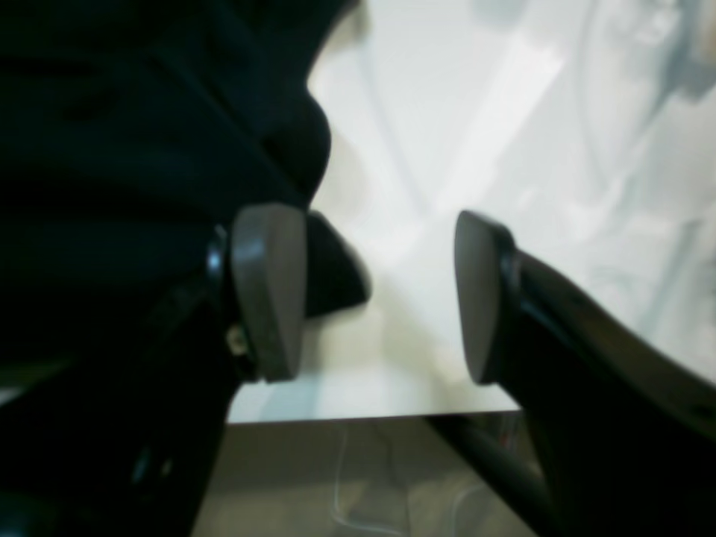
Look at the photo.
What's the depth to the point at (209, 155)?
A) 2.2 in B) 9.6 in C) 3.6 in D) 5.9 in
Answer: D
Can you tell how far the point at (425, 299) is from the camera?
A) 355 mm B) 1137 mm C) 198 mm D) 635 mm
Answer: C
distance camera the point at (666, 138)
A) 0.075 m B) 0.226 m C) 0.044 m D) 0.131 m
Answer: B
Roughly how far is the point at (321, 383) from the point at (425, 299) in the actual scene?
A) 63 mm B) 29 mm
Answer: A
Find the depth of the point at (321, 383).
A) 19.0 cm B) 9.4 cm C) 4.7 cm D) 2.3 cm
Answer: A
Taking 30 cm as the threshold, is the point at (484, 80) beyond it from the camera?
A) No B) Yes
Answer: A
